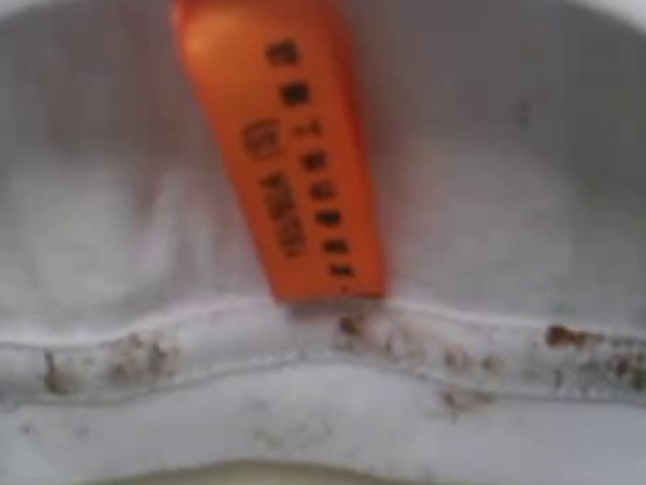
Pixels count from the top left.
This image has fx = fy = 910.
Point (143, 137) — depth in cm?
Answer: 11.0
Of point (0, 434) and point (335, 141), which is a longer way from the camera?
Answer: point (0, 434)
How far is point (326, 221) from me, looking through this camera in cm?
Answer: 10.7
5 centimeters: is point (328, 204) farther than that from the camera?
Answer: Yes
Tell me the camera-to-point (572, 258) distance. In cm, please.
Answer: 11.7
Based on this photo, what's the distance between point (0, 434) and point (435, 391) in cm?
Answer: 6.0
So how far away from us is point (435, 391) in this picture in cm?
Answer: 12.6
